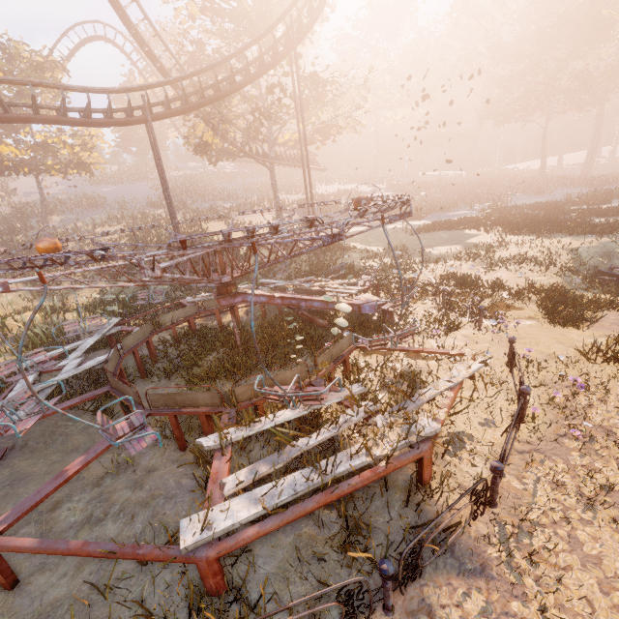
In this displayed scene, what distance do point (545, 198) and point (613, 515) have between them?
44.4 m

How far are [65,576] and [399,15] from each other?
217 feet

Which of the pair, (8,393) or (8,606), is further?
(8,393)

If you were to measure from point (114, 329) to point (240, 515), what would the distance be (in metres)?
9.61

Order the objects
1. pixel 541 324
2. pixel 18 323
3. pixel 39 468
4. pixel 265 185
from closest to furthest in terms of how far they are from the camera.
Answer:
pixel 39 468, pixel 541 324, pixel 18 323, pixel 265 185

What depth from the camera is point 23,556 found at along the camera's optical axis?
466 cm

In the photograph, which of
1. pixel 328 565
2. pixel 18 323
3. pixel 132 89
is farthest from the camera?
pixel 18 323

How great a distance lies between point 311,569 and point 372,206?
4940 millimetres

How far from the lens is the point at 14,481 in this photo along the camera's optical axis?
6266mm

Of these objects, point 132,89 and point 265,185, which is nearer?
point 132,89

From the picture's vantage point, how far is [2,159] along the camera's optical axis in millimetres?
25656

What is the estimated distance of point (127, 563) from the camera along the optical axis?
4.27 metres

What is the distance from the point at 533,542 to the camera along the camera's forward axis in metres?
3.77

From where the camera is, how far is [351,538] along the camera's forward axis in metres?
4.13

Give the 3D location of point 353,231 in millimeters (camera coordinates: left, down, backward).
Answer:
(-4039, -7146, -28406)

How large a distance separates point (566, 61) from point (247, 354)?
5960 cm

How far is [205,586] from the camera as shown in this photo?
3.63 m

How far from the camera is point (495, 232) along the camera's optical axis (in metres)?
19.8

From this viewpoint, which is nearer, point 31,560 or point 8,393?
point 31,560

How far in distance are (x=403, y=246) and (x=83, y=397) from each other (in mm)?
17382

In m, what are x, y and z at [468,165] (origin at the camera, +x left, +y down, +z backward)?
(-31.23, -28.19, -60.75)

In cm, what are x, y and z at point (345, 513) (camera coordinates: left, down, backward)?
(-49, 273, -415)

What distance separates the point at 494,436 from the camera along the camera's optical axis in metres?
5.33
